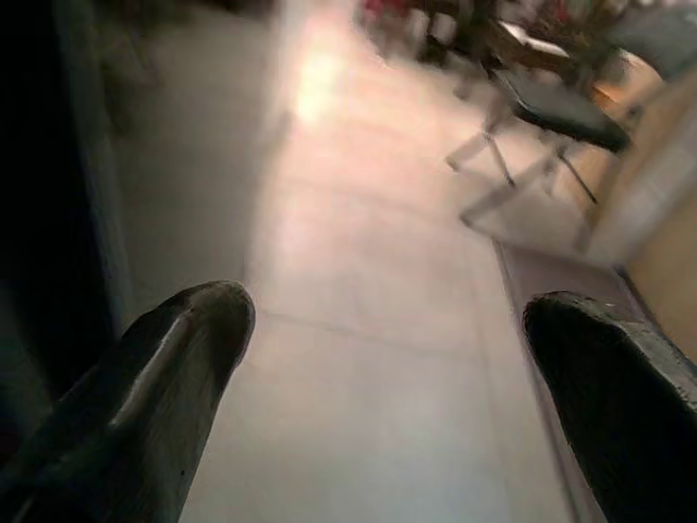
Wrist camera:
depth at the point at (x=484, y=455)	878 millimeters
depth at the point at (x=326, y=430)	845 millimeters
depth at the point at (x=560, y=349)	88 millimeters
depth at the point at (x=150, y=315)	77 millimeters
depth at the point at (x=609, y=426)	74 millimeters
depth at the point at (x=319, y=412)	863 millimeters
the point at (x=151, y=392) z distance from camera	63 millimeters
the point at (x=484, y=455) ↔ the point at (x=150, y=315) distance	942 millimeters
